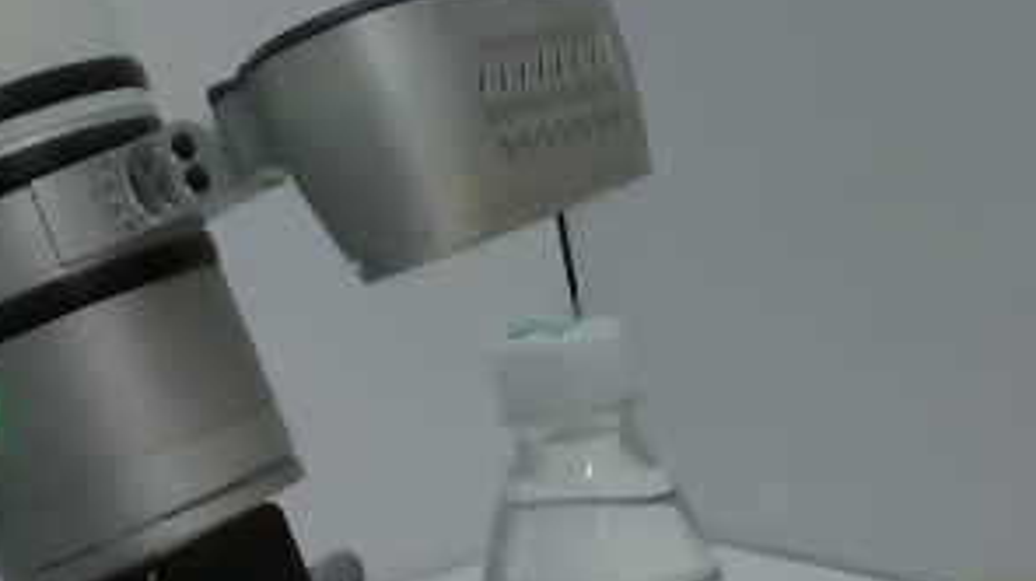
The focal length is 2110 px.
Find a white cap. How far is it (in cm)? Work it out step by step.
Position in the image: (561, 372)
Endpoints: (496, 381), (628, 362)
Apparent span = √((628 − 496)² + (381 − 362)²) = 133 px
Actual span ≈ 3.0 cm
Depth = focal length × actual span / apparent span = 2110 × 3.0 / 133 = 47.6 cm
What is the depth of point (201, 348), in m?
0.39
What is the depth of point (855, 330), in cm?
87.2
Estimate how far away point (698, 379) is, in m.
0.98
